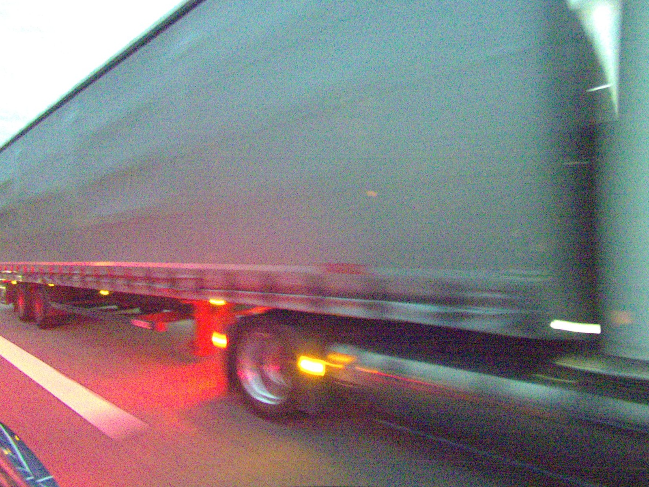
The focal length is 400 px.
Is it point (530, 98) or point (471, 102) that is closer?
point (530, 98)

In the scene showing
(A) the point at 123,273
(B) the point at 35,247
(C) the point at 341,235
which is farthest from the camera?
(B) the point at 35,247

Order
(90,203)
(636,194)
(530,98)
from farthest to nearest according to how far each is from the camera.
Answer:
1. (90,203)
2. (530,98)
3. (636,194)

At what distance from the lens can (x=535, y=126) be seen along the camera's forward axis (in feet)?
6.68

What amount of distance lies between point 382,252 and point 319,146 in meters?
0.89

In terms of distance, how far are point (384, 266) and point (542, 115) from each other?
1.21 metres

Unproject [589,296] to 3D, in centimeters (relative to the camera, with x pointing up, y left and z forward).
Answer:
(-24, -125, 188)

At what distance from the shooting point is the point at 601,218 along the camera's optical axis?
5.99ft

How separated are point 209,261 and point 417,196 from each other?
84.1 inches

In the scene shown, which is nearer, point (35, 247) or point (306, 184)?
point (306, 184)

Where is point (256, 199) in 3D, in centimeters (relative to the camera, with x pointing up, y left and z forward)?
(37, 57, 343)

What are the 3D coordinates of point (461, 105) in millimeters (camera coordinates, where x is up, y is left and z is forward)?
(750, -768, 2239)

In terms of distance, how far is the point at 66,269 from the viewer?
6413 mm

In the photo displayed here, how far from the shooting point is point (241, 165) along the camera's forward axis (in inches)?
140

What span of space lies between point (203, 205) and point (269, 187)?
97cm

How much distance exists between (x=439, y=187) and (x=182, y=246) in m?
2.91

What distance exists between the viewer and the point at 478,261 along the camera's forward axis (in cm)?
223

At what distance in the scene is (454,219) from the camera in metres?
2.33

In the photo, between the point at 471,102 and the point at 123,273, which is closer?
the point at 471,102

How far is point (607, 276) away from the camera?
6.04ft

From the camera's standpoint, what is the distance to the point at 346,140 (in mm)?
2805

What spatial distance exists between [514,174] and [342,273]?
1.26 metres

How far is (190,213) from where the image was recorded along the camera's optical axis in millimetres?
4127
